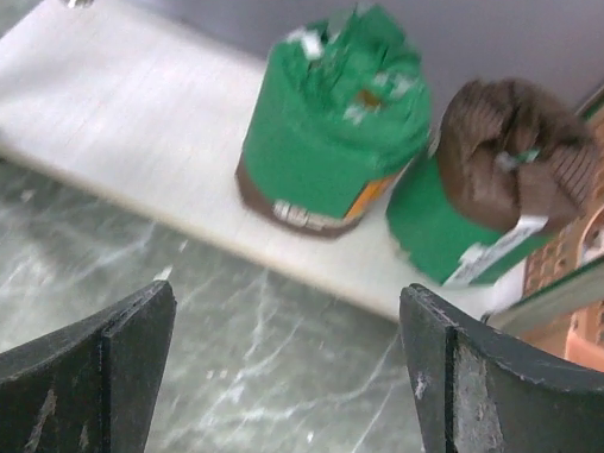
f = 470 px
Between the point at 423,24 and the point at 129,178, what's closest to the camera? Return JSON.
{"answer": "point at 129,178"}
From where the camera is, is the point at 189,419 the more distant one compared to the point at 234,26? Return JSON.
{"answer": false}
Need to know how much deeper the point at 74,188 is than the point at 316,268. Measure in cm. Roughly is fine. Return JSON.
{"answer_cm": 6}
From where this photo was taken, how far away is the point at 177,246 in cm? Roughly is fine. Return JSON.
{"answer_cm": 42}
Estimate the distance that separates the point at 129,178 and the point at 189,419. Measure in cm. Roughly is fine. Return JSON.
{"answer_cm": 19}
